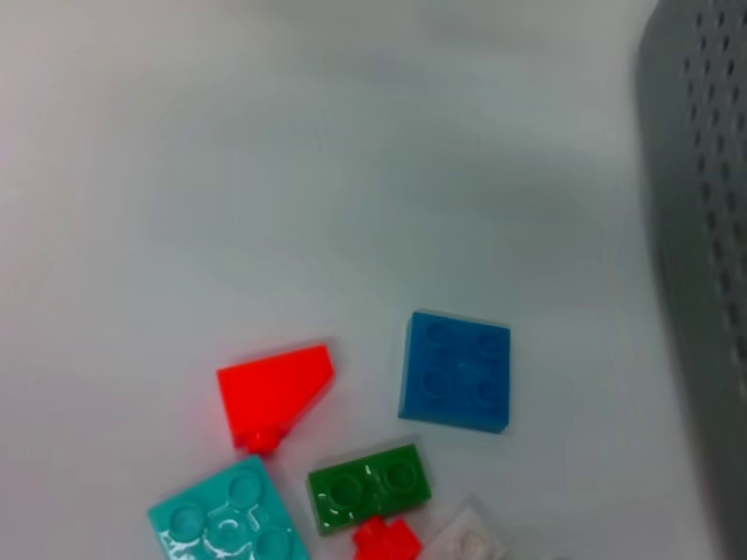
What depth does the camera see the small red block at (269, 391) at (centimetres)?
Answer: The depth is 19.0 centimetres.
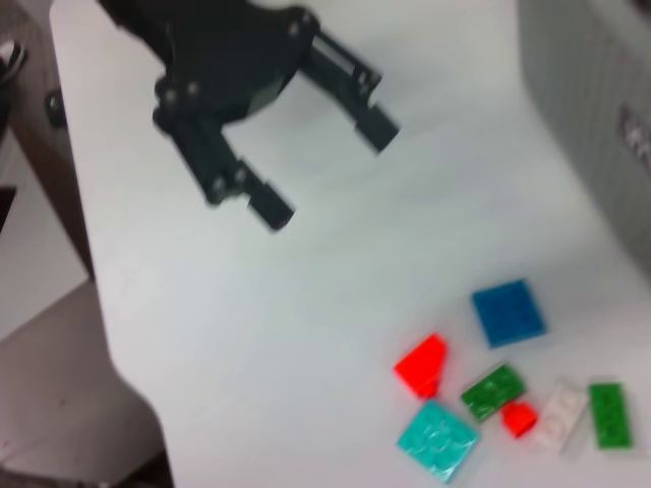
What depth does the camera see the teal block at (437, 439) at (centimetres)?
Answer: The depth is 31.0 centimetres.
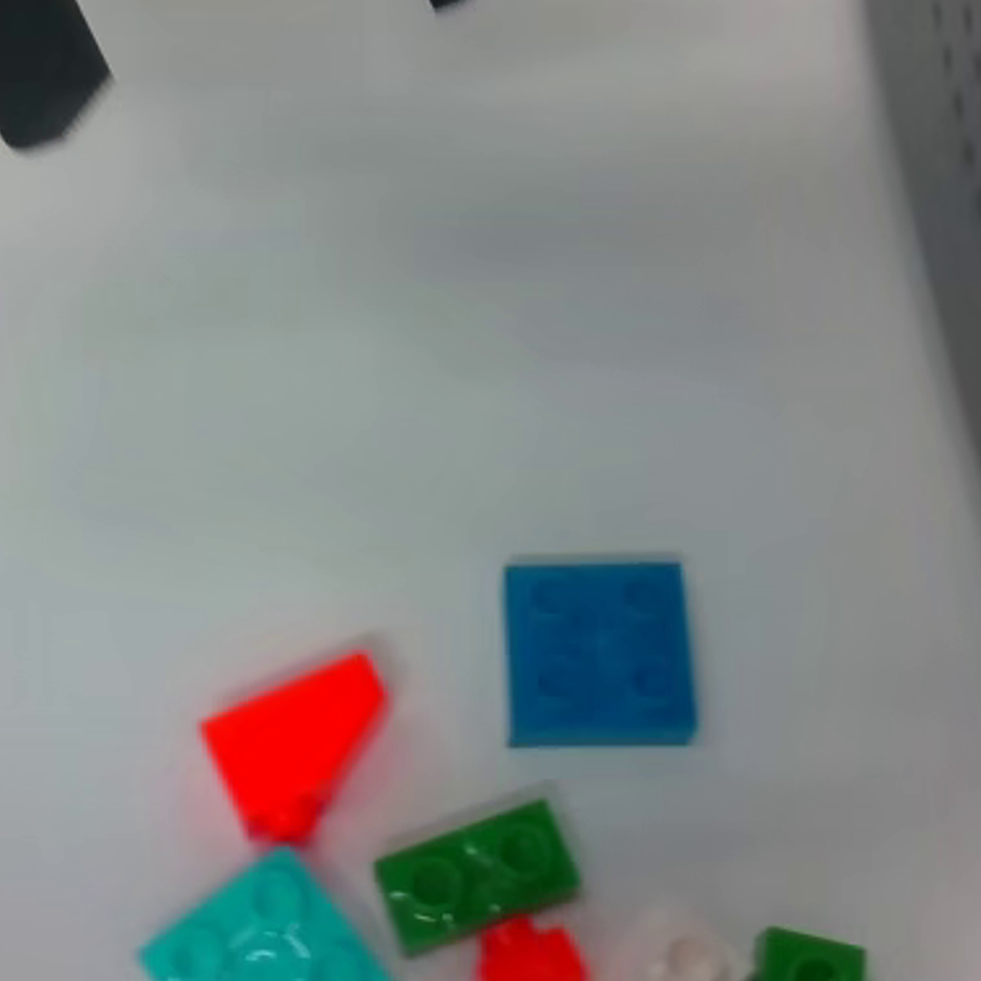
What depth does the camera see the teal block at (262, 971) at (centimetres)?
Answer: The depth is 24.9 centimetres.
